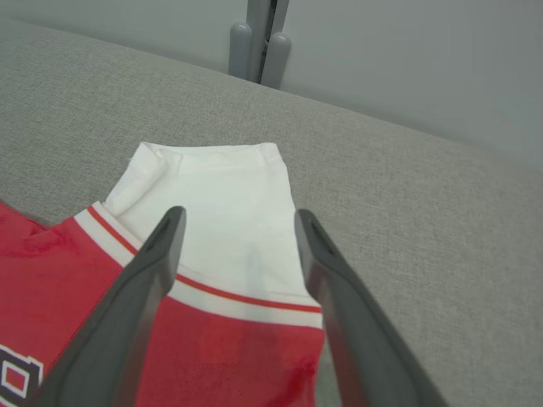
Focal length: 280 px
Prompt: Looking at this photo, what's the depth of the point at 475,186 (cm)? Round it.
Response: 25 cm.

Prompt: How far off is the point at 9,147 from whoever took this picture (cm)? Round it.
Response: 17 cm.

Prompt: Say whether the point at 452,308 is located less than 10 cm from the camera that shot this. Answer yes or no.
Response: No.

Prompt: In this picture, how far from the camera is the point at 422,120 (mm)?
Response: 538 mm.

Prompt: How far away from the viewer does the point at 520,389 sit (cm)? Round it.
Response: 18 cm.

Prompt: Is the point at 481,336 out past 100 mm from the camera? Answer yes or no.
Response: Yes.

